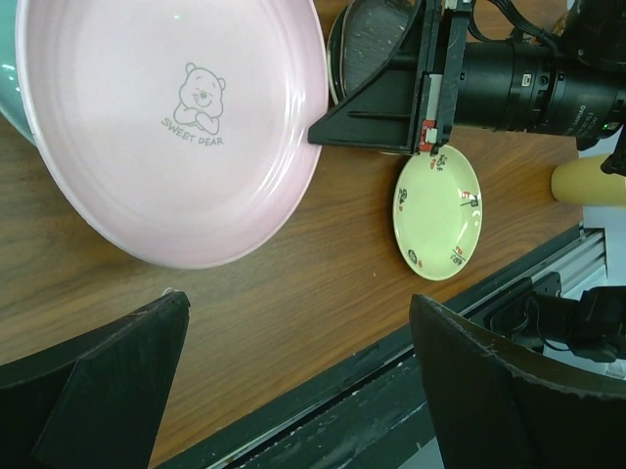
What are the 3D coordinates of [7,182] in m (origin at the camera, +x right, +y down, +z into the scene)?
(-0.188, -0.033, 0.227)

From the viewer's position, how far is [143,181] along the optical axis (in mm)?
214

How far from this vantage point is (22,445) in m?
0.065

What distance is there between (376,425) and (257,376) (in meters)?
0.157

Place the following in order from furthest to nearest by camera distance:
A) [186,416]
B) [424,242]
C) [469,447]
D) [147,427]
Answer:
[424,242] > [186,416] > [147,427] > [469,447]

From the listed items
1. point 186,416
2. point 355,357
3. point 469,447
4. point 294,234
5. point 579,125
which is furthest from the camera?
point 355,357

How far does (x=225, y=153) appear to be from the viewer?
0.830 feet

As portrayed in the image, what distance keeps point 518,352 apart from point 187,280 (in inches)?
9.78

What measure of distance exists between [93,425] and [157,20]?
0.206 m

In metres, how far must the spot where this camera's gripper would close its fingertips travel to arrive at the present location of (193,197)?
0.126

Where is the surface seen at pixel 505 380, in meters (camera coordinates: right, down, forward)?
(0.037, 0.029, 0.076)

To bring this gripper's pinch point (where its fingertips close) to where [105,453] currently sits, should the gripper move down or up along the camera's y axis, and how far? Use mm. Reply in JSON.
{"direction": "down", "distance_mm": 27}

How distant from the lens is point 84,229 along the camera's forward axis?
0.250 meters

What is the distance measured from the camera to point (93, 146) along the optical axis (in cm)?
19.0

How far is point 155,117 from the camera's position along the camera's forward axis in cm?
21.5

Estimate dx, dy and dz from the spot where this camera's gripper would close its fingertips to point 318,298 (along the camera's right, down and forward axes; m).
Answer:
(0.007, 0.032, 0.209)

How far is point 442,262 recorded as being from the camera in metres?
0.443

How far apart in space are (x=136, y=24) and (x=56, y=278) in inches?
6.40

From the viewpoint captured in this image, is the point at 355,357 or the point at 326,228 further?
the point at 355,357

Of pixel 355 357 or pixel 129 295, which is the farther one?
pixel 355 357

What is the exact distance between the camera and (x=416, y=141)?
9.80 inches

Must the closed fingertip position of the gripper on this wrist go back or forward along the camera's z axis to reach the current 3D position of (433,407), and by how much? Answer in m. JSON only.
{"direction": "back", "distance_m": 0.028}

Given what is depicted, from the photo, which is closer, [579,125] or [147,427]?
[147,427]

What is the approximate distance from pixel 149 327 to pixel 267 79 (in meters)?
0.207

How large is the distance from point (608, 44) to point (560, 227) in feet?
1.650

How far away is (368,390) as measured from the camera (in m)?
0.395

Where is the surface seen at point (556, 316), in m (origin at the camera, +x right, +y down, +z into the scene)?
(0.317, 0.105, 0.506)
